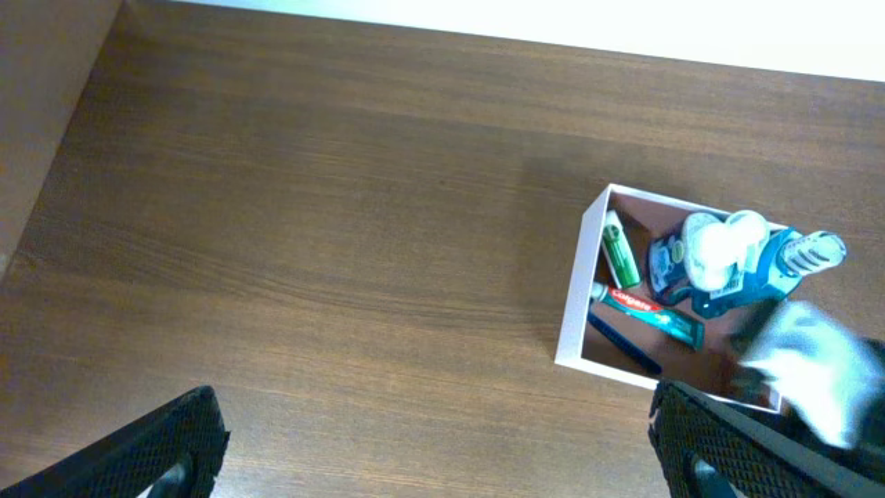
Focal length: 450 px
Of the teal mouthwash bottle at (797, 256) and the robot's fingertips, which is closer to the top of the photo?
The teal mouthwash bottle at (797, 256).

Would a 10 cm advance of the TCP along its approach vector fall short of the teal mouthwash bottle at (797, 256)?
Yes.

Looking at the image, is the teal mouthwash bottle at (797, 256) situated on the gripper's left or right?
Right.

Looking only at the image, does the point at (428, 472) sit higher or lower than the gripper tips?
Lower.

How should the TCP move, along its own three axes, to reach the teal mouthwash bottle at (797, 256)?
Right: 30.0 cm; down: 10.0 cm; forward: 26.9 cm.

